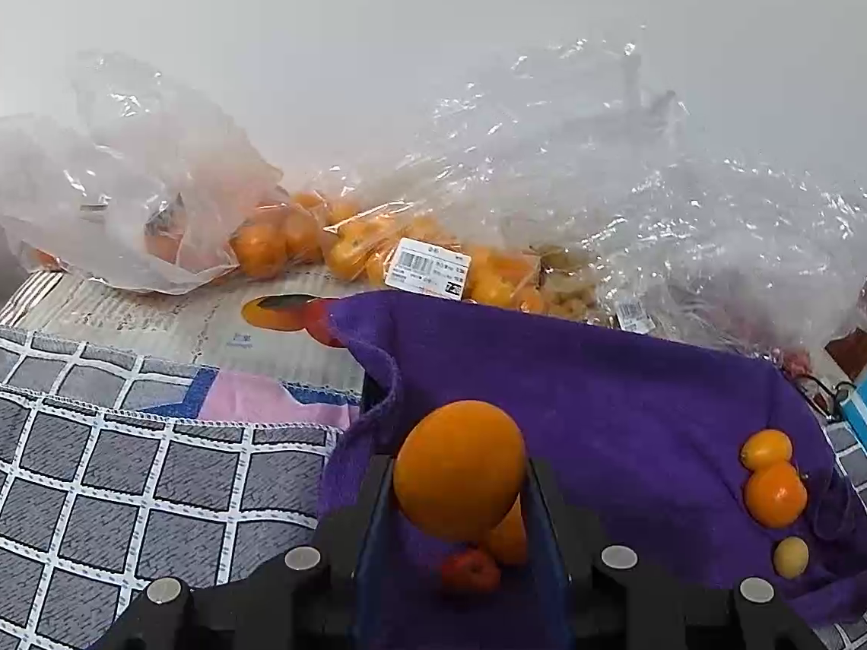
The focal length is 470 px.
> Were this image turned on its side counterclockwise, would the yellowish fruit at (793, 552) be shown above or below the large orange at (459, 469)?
Above.
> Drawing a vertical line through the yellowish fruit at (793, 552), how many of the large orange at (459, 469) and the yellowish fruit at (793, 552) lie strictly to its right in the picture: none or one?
None.
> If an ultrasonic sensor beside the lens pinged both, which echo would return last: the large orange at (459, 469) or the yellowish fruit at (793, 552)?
The yellowish fruit.
